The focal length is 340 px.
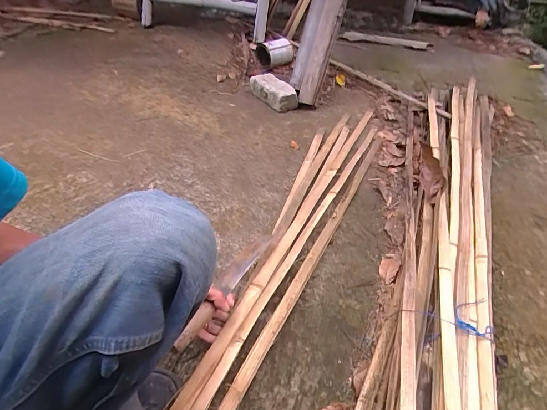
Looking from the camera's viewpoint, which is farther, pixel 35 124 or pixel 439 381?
pixel 35 124

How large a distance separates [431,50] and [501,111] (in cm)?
57.7

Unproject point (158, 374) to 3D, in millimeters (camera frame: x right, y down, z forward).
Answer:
(-186, 275, 558)

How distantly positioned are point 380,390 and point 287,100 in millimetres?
921

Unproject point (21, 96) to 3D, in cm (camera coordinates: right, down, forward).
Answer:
(-90.0, -38.8, 123.3)

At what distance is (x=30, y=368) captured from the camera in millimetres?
273

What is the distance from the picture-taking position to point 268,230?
0.820 m

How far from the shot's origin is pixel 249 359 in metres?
0.561

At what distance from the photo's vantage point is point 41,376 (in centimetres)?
28.0

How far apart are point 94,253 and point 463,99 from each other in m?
1.300

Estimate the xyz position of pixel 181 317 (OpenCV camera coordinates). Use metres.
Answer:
(-0.076, 0.093, 0.286)

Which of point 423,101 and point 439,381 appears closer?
point 439,381

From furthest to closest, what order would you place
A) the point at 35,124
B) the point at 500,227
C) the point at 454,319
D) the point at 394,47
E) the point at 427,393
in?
1. the point at 394,47
2. the point at 35,124
3. the point at 500,227
4. the point at 454,319
5. the point at 427,393

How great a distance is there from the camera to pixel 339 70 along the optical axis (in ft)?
4.626

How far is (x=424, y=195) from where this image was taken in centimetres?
83.4

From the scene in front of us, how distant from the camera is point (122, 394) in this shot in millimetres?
318

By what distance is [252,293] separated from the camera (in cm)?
65.0

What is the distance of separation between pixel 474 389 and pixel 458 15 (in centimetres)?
170.1

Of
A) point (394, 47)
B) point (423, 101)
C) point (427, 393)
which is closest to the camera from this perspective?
point (427, 393)

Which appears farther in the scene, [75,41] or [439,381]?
[75,41]

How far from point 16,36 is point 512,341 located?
216.2 centimetres

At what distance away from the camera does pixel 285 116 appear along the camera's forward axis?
1.186m

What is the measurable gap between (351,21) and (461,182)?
4.574 ft
